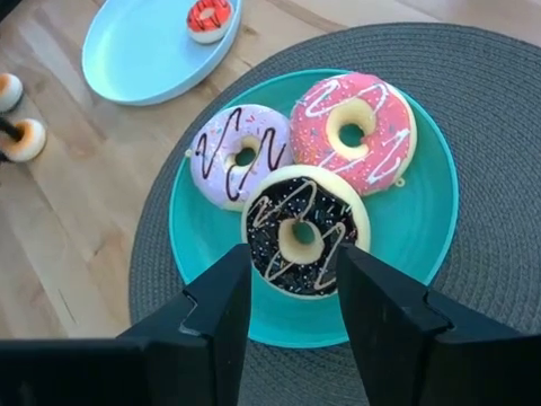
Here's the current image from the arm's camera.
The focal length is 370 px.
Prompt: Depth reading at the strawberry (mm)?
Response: This image doesn't seem to have a strawberry in it.

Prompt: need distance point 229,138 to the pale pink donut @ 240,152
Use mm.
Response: Approx. 18 millimetres

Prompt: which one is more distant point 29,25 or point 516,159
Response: Point 29,25

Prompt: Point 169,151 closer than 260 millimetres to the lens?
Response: No

